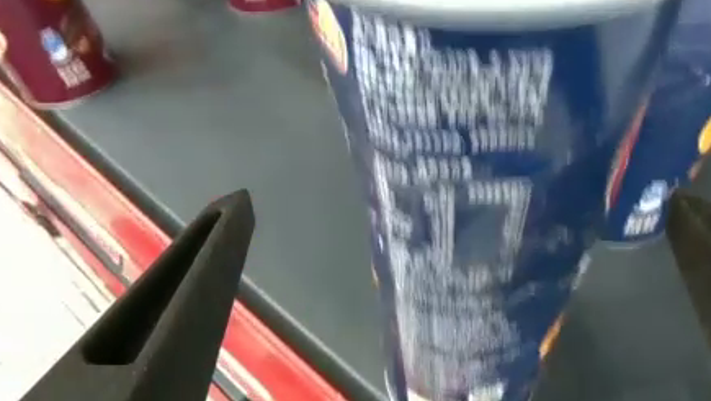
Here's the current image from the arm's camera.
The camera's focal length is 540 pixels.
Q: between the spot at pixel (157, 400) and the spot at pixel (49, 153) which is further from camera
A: the spot at pixel (49, 153)
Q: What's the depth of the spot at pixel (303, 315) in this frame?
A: 264 mm
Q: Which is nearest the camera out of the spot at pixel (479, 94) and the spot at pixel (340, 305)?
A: the spot at pixel (479, 94)
